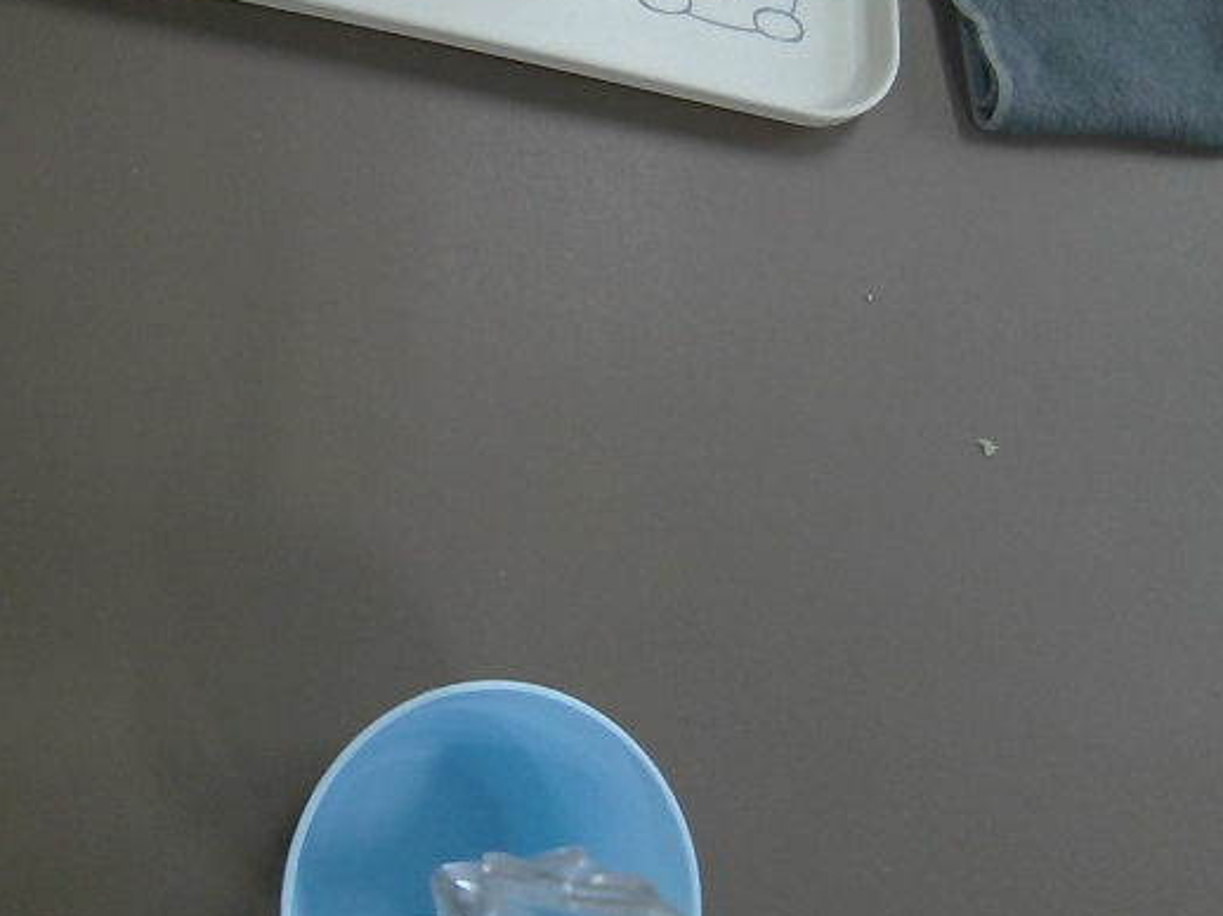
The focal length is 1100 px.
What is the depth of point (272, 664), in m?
0.275
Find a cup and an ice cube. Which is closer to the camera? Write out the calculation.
Cup: pixel (426, 801), depth ≈ 26.2 cm
Ice cube: pixel (553, 907), depth ≈ 15.1 cm
Depths: 15.1 < 26.2
Closer to the camera: ice cube
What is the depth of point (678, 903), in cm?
20.3
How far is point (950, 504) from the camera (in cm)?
33.3
